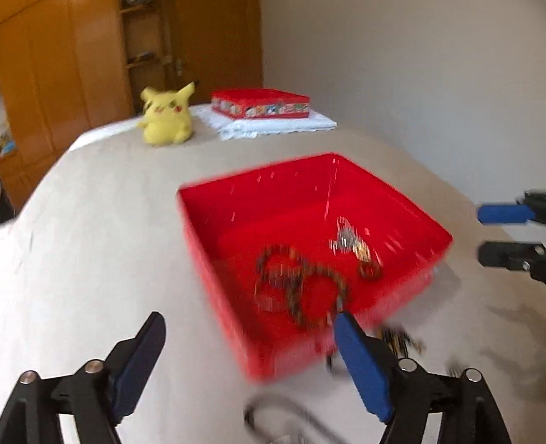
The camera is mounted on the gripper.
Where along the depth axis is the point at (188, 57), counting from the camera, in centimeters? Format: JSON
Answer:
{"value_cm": 206.1}
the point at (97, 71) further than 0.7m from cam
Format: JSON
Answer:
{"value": true}
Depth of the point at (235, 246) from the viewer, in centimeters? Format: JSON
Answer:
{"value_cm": 31.0}
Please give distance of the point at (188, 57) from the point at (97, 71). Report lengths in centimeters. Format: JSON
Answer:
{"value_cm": 99.6}
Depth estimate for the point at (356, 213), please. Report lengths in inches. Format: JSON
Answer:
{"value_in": 14.6}
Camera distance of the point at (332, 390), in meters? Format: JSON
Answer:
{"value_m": 0.175}
